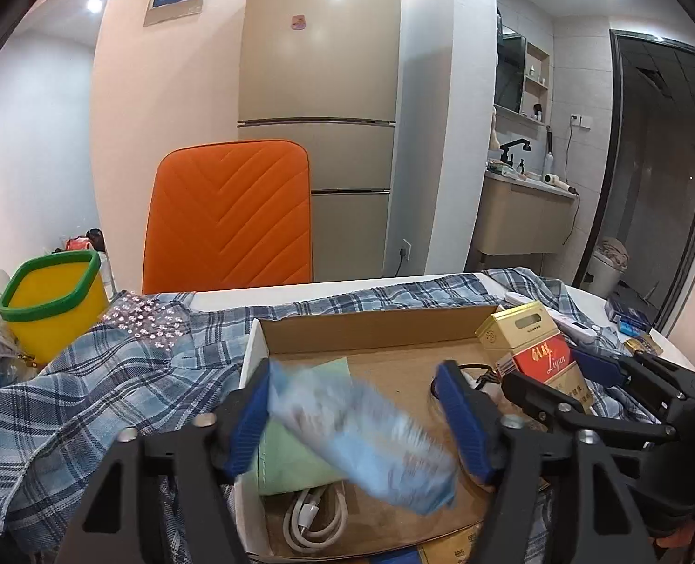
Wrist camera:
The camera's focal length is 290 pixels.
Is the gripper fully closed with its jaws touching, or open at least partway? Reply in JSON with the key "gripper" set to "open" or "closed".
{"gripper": "open"}

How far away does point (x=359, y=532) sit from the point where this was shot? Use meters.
0.118m

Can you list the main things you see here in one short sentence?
I can see an orange chair, a fridge, a yellow bin with a green rim, a plaid cloth, an open box with a white cable in it, and a sink in the background.

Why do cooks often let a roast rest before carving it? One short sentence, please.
Resting lets the juices settle back into the meat, so less runs out when it is cut.

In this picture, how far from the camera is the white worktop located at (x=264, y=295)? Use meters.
0.342m

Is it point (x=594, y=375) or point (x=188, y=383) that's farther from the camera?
point (x=188, y=383)

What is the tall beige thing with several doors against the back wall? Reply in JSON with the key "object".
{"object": "refrigerator"}

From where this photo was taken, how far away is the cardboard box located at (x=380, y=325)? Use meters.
0.255m

